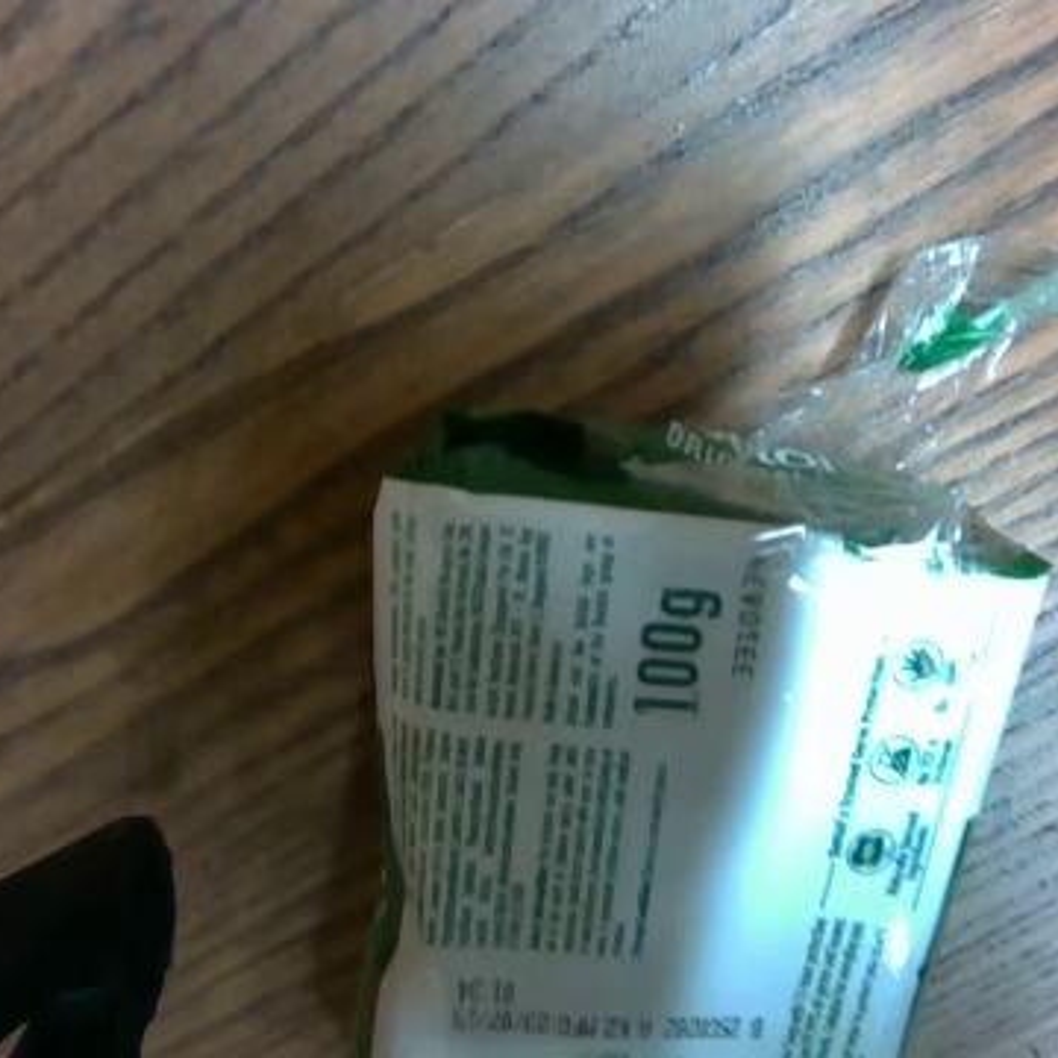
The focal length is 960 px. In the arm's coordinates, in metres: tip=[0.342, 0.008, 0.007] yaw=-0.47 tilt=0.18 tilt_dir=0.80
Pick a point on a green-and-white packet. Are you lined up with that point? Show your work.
Green-and-white packet: pixel (697, 768)
Where the gripper would land: (632, 869)
Error right in the picture ≈ 0.005 m
Error up in the picture ≈ 0.019 m
Picture right, in the arm's axes = (cos(yaw), sin(yaw)) = (cos(-0.47), sin(-0.47)) = (0.892, -0.453)
Picture up, in the arm's axes = (-sin(yaw), cos(yaw)) = (0.453, 0.892)
Move = error right × picture right + error up × picture up = 0.005 × (0.892, -0.453) + 0.019 × (0.453, 0.892) = (0.013, 0.015) m
New position = tip + move = (0.342, 0.008) + (0.013, 0.015) = (0.355, 0.023) m
Length of the move = √(0.013² + 0.015²) = 0.01985 m
Lined up (within 0.02 m)? 0.01985 < 0.02, so yes
